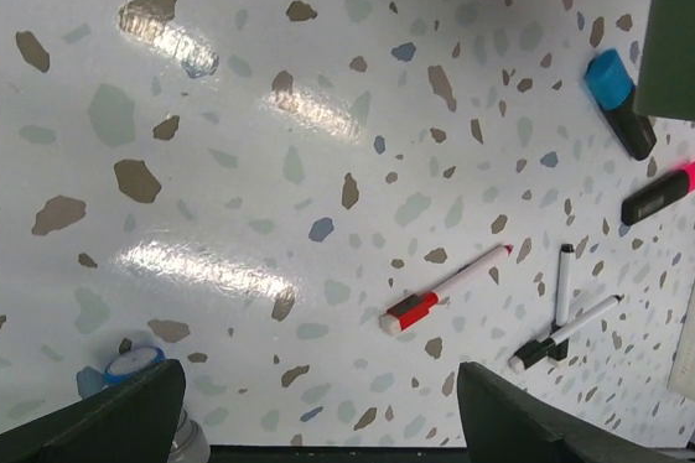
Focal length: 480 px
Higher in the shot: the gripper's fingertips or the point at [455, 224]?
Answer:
the point at [455, 224]
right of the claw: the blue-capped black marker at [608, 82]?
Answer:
yes
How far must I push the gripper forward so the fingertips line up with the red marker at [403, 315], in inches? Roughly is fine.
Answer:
~4 in
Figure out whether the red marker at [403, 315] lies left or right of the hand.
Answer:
right
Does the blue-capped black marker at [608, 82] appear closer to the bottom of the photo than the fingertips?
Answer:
no
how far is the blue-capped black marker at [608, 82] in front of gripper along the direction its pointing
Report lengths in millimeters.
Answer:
~240 mm
